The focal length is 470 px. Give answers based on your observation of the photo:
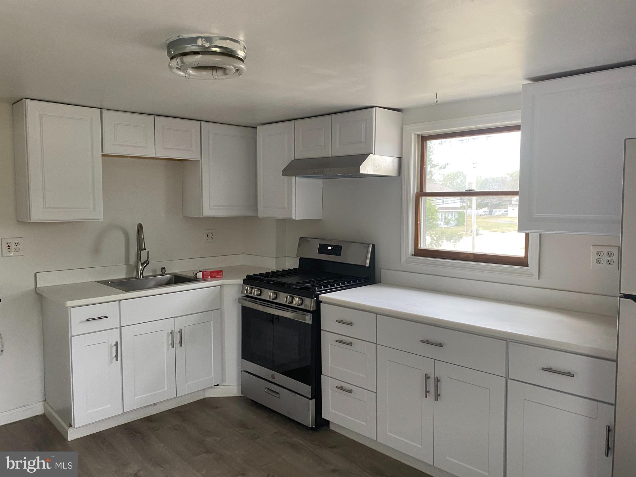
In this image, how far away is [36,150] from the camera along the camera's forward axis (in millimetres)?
2994

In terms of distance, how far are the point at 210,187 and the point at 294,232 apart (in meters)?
0.85

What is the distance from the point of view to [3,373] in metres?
3.23

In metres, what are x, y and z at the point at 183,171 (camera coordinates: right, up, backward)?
(-1.16, 0.57, -4.09)

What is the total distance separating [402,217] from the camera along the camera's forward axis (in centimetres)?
341

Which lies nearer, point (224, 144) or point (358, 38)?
point (358, 38)

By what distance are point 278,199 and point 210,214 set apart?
588mm

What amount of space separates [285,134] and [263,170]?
0.39 metres

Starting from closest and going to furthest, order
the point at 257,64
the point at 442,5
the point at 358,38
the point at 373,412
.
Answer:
the point at 442,5, the point at 358,38, the point at 257,64, the point at 373,412

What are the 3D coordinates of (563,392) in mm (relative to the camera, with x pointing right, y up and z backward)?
(1082, -680, -2090)

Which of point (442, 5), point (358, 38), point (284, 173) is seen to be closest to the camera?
point (442, 5)

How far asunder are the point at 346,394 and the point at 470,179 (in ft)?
5.28

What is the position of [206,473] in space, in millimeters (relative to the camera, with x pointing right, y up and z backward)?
(-626, -1326, -2676)

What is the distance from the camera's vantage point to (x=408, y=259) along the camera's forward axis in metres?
3.39

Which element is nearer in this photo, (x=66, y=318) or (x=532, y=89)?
(x=532, y=89)

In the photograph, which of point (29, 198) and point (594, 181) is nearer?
point (594, 181)

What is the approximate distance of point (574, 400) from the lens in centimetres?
206

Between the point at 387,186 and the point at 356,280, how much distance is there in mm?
731

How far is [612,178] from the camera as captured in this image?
2193 mm

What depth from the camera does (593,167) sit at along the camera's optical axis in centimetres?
225

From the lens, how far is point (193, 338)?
3.54 meters

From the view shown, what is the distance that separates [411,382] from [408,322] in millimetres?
338

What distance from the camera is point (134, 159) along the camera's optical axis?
3.82 m
